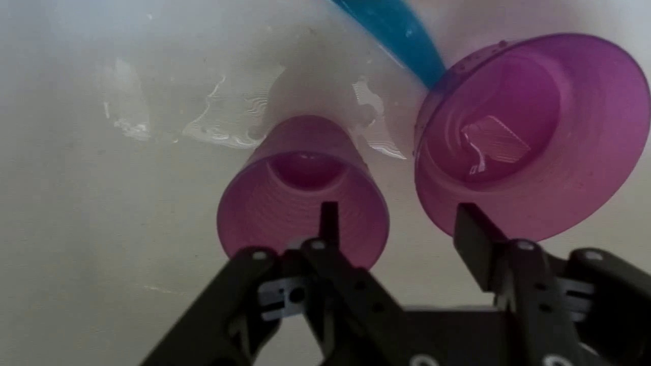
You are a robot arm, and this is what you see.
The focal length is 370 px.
<question>Locate any cup with one point.</question>
<answer><300, 203></answer>
<question>What's the camera depth reading for the spot at pixel <491, 291>?</question>
<answer>5.4 in</answer>
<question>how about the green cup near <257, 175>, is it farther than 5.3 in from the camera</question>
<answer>no green cup visible</answer>
